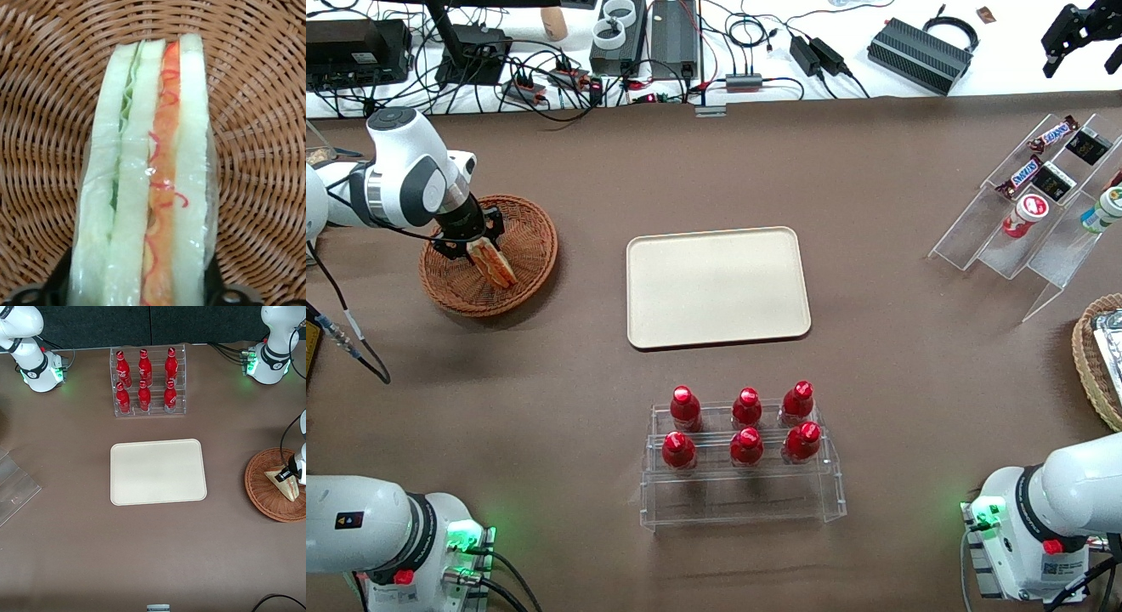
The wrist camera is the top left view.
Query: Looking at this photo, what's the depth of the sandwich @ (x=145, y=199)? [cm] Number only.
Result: 13.5
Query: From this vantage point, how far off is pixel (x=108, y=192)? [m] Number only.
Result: 0.138
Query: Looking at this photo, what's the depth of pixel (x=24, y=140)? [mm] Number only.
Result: 226
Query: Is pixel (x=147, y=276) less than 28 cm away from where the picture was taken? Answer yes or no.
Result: Yes
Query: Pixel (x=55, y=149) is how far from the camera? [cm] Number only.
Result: 22.6
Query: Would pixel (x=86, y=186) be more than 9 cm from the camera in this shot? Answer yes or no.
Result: Yes
